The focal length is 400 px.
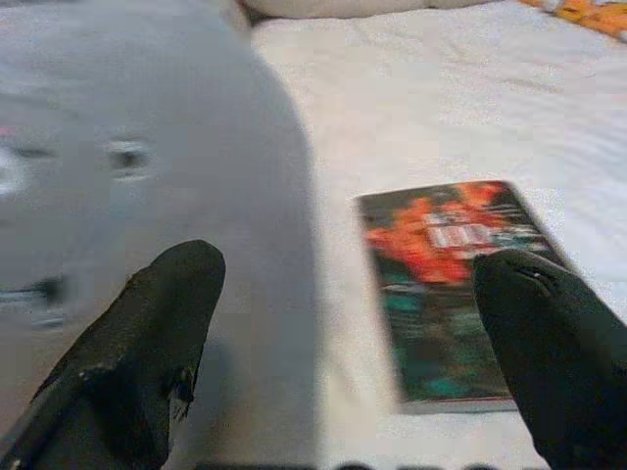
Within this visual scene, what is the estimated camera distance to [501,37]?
2.782ft

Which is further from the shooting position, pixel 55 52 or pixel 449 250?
pixel 449 250

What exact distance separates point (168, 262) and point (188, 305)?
0.038ft

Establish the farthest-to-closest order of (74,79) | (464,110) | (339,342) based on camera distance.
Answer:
(464,110) > (339,342) > (74,79)

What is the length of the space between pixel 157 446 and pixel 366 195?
0.350 m

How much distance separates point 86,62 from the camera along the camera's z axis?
0.189 metres

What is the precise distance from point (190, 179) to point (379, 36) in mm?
853

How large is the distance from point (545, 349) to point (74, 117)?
0.176 meters

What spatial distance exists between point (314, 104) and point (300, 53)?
276 mm

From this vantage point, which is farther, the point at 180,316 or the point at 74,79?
the point at 74,79

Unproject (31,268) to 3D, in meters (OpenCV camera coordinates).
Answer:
(-0.087, 0.009, 0.122)

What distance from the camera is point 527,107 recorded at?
580mm

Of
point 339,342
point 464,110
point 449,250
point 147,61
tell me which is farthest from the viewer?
point 464,110

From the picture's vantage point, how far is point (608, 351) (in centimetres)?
6.2

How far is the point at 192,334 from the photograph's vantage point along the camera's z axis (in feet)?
0.269

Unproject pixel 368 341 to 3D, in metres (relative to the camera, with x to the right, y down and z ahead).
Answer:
(0.037, 0.073, 0.285)

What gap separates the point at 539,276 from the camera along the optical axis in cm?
8.0

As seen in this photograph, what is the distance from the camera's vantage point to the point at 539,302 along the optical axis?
76 mm

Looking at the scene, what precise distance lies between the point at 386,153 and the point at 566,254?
0.229m

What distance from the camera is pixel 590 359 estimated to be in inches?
2.50

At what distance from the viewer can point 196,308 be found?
0.276 ft

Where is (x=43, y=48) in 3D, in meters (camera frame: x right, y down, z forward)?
(-0.127, -0.088, 0.186)

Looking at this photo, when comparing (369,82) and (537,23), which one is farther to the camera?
(537,23)
